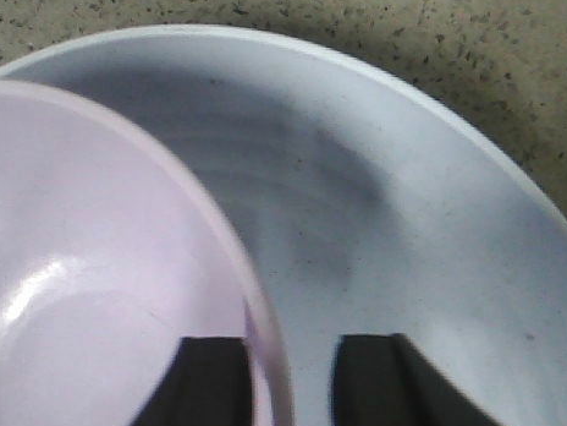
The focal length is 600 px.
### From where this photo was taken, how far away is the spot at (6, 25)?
It's 19.8 centimeters away.

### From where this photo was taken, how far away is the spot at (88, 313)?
It's 15.8 centimeters away.

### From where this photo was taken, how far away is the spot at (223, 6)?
It's 18.3 centimeters away.

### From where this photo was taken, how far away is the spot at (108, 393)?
It's 15.4 centimeters away.

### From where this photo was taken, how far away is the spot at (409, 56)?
It's 17.0 centimeters away.

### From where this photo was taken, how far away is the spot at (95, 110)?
It's 11.8 centimeters away.

